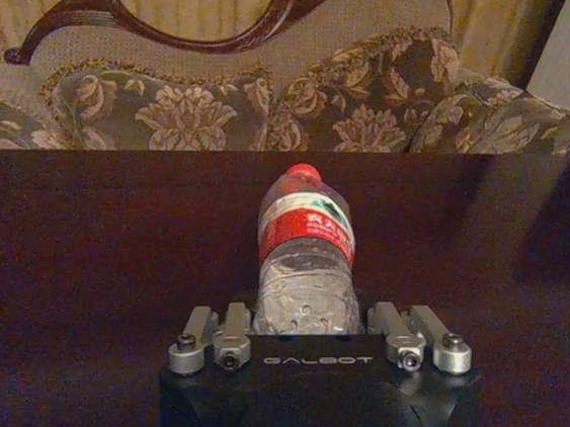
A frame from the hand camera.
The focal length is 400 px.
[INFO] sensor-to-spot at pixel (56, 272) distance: 25.1 cm
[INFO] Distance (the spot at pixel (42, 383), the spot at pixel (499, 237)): 35.8 cm
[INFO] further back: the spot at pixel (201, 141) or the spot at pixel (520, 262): The spot at pixel (201, 141)
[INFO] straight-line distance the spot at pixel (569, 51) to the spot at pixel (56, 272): 246.8 cm
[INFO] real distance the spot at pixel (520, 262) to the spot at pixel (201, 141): 112.8 cm
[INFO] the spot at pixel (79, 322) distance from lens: 22.3 cm
